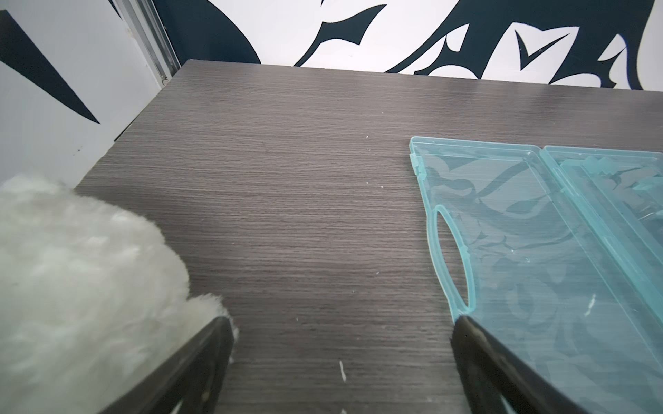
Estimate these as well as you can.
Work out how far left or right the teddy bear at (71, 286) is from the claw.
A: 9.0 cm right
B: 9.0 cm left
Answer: B
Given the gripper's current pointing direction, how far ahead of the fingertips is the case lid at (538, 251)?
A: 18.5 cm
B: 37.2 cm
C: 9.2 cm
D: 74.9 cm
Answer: C
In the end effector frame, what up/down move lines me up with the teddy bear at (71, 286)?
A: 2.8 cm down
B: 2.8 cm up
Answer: B
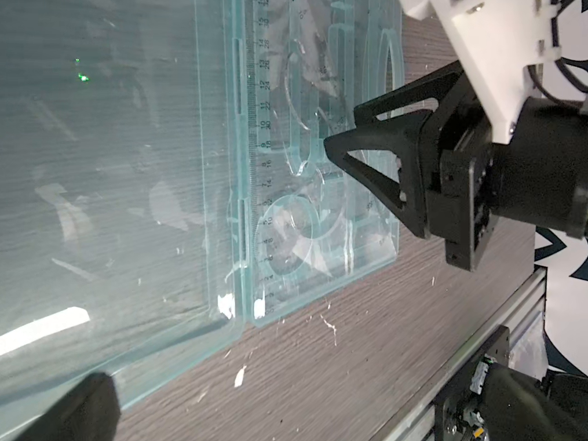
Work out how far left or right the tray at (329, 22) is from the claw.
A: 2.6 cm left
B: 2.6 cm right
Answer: B
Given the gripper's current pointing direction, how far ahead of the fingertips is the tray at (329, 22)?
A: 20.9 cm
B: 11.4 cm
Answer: A
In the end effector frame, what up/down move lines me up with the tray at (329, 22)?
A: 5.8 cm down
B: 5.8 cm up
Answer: B
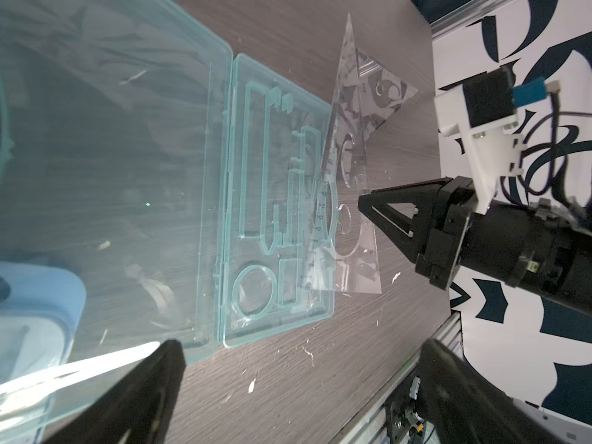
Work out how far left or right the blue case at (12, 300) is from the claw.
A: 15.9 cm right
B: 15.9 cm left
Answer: B
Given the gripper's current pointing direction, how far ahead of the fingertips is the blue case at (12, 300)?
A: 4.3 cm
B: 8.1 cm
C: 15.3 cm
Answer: A
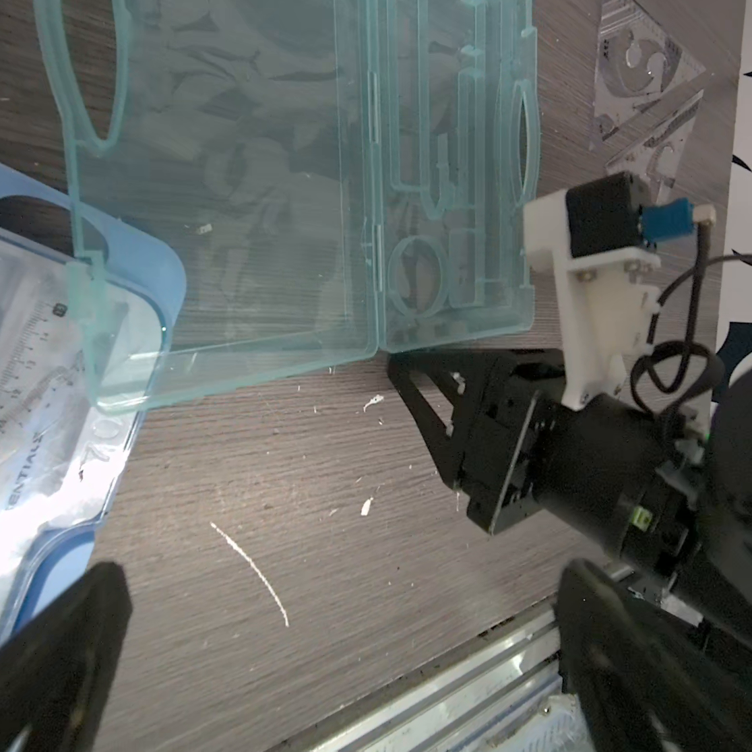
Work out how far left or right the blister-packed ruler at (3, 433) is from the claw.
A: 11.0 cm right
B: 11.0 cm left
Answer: B
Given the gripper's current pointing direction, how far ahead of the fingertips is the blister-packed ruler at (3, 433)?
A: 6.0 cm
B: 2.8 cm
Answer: A
